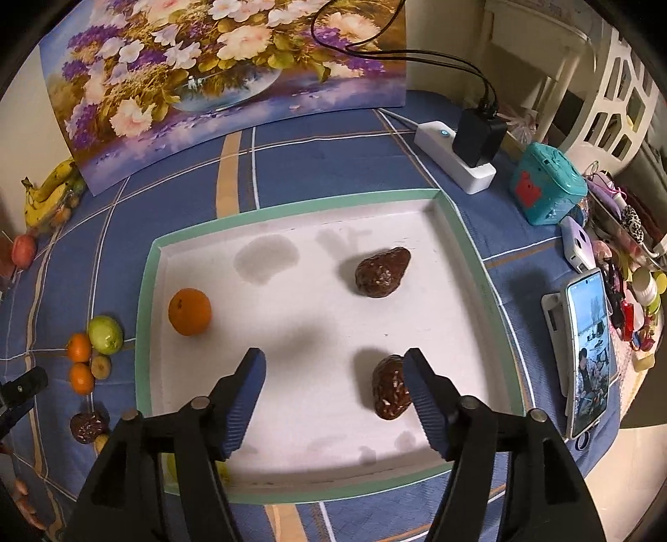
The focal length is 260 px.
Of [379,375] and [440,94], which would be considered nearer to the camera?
[379,375]

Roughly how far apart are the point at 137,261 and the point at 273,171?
7.35 inches

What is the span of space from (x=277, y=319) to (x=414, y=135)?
30.4 centimetres

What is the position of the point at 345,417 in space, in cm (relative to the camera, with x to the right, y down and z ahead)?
(0.9, 9.3, 16.6)

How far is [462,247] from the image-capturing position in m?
0.202

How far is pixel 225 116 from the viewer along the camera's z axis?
290 millimetres

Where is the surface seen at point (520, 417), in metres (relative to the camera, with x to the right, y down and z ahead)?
(0.067, 0.046, 0.063)

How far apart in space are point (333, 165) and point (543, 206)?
0.252 m

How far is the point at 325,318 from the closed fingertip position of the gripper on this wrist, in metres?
0.069

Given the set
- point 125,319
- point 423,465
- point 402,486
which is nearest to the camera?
point 402,486

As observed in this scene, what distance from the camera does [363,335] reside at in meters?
0.190

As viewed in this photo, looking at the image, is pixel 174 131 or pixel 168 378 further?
pixel 174 131

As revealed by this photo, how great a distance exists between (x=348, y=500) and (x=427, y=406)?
130mm

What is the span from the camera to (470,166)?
23.6 cm

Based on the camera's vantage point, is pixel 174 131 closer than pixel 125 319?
No

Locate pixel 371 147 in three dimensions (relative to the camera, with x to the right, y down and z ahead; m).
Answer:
(0.049, -0.174, 0.284)

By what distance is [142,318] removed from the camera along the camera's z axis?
17.4 cm

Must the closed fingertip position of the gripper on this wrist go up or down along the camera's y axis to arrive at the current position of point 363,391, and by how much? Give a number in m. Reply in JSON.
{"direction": "down", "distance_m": 0.039}

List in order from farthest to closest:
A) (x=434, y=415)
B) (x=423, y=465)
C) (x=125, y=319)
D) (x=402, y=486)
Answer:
(x=125, y=319)
(x=423, y=465)
(x=402, y=486)
(x=434, y=415)

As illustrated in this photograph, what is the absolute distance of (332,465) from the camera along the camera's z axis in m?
0.151

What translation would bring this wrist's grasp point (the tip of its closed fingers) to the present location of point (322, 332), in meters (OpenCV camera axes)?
(-0.008, -0.001, 0.063)

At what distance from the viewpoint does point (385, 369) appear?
6.13 inches

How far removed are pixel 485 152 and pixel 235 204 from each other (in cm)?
27.5

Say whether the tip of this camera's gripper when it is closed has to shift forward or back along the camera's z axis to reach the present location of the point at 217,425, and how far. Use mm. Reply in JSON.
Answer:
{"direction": "back", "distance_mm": 63}

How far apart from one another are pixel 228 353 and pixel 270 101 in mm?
336

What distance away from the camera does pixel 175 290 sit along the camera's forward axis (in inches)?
8.23

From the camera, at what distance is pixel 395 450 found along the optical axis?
153 millimetres
